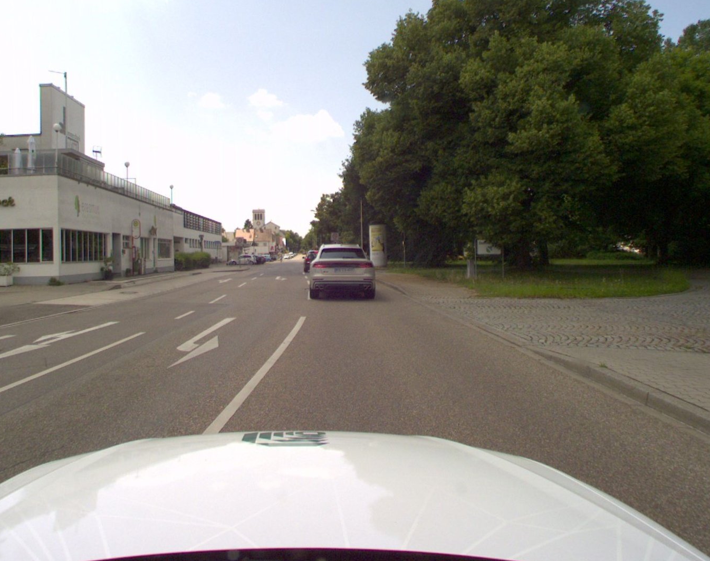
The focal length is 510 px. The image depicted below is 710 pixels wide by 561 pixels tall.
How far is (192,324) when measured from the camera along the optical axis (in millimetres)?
10306

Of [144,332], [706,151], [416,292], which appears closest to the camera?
[144,332]

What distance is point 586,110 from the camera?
20.8m

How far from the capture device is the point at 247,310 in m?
12.5

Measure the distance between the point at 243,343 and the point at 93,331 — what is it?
4230mm

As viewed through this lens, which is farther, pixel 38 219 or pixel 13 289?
pixel 38 219

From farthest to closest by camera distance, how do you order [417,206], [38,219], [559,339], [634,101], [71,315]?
[417,206] > [38,219] > [634,101] > [71,315] > [559,339]

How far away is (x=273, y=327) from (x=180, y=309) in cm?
509

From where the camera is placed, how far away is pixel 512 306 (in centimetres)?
1394

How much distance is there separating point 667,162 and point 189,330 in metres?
20.0

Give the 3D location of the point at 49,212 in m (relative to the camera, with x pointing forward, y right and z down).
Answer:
(20.80, -13.62, -2.91)

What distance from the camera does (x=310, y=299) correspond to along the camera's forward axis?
609 inches

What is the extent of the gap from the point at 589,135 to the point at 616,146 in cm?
102

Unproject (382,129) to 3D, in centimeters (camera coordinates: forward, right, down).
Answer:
(2425, 112, -709)

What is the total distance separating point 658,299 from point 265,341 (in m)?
12.2

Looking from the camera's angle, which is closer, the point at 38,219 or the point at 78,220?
the point at 38,219

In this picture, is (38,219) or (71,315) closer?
(71,315)

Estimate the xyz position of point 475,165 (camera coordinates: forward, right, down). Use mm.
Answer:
(21715, 4732, -4714)

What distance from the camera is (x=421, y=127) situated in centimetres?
2281

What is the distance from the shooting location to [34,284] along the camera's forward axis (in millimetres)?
20594

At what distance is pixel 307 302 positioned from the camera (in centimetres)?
1450

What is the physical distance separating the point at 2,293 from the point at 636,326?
19975mm

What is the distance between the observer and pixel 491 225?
2039 cm
